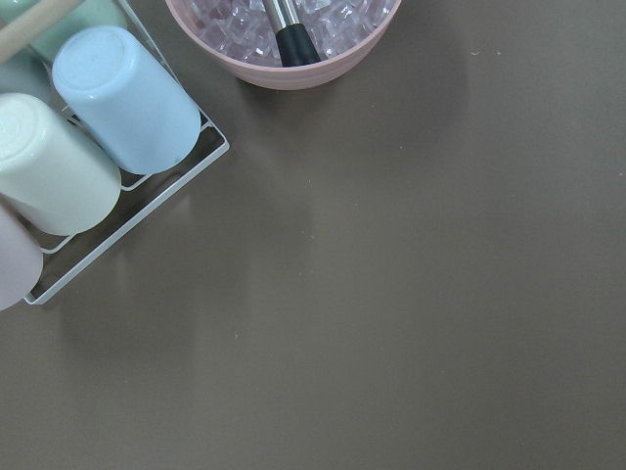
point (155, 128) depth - 31.0 cm
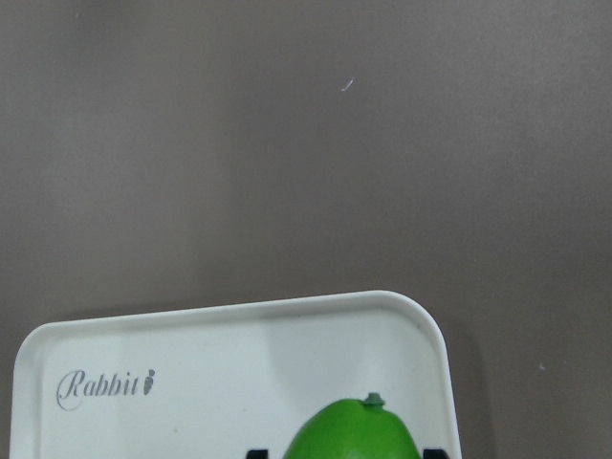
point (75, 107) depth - 36.9 cm
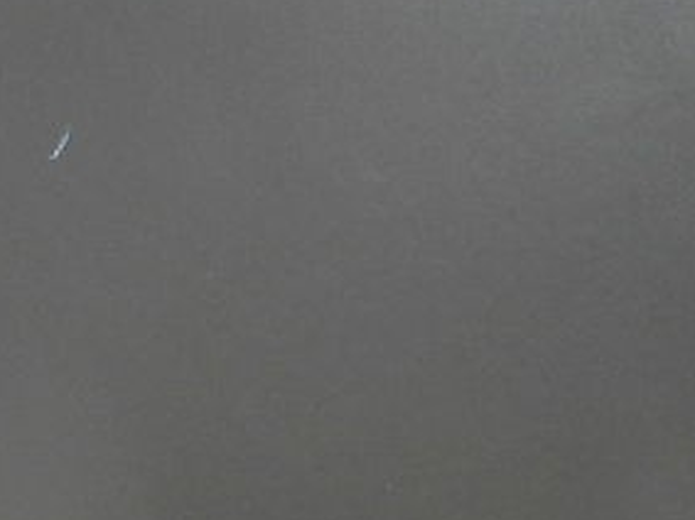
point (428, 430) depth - 29.2 cm
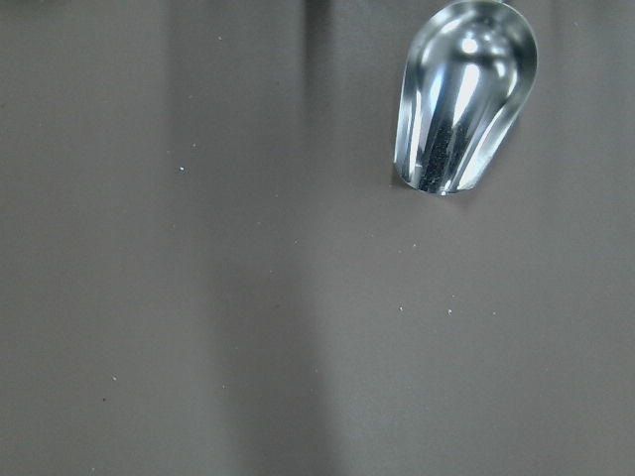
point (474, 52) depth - 35.3 cm
